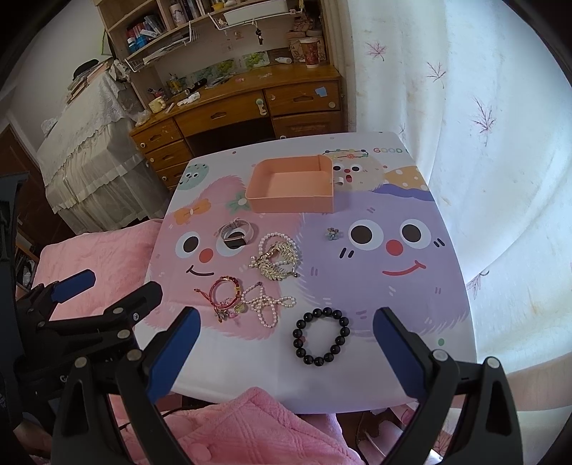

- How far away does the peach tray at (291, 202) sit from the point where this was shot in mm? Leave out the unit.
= 418
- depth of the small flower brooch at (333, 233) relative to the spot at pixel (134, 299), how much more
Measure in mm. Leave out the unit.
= 279
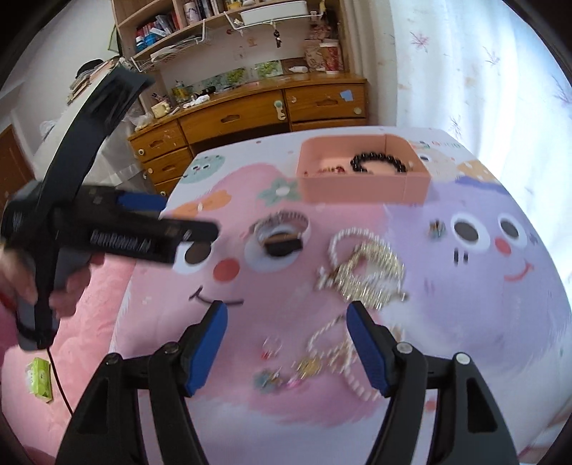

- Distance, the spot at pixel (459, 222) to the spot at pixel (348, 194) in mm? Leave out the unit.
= 165
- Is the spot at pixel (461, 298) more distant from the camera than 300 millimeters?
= nope
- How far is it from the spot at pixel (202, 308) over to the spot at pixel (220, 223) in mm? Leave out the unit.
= 132
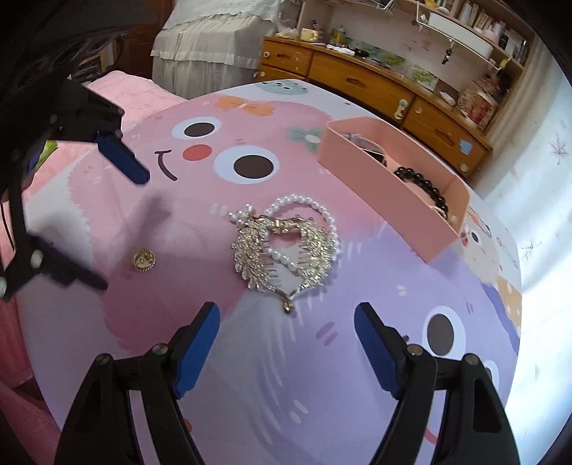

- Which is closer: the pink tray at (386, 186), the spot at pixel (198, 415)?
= spot at pixel (198, 415)
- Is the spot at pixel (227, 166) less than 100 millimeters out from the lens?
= nope
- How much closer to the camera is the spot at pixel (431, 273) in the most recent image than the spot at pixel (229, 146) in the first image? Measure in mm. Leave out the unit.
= 1229
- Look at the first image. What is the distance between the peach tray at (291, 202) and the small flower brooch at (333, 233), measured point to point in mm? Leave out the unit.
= 101
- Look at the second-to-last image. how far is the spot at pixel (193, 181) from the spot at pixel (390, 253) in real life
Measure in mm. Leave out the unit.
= 386
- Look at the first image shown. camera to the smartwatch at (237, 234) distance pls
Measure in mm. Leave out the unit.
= 445
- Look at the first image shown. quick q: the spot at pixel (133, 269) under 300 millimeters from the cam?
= nope
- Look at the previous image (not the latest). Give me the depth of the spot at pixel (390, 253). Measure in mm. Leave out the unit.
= 209
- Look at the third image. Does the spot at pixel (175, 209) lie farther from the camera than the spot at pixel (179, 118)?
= nope
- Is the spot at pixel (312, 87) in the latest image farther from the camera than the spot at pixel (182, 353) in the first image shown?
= yep
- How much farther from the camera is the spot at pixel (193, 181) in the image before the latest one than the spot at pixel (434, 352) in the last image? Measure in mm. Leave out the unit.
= 268
